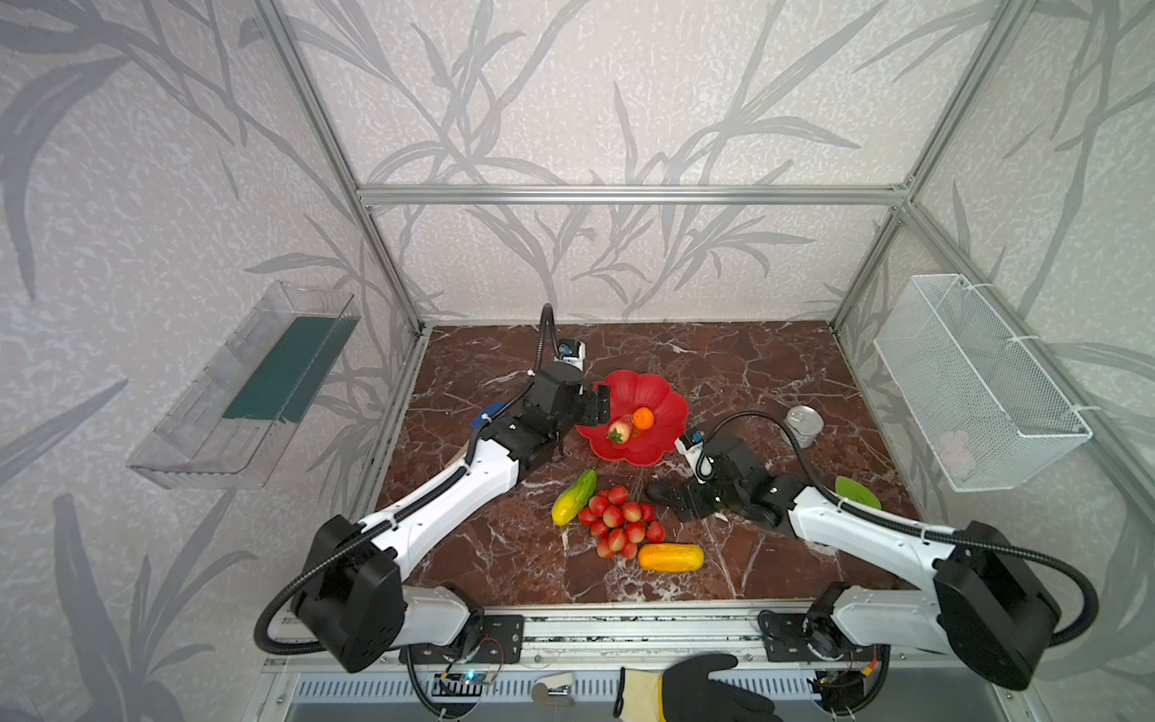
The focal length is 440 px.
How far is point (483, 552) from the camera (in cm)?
85.1
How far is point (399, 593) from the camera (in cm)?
43.3
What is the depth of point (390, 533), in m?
0.439
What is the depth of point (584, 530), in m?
0.876
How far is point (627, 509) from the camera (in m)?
0.816
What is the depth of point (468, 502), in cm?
51.1
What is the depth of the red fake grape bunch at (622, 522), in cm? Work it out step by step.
Endpoints: (606, 490), (637, 553)
True span ~ 12.9 cm
Apparent span = sqrt((637 - 606)**2 + (553 - 490)**2) = 70 px
Depth = focal length * true span / apparent span = 440 * 12.9 / 70 = 81.1 cm
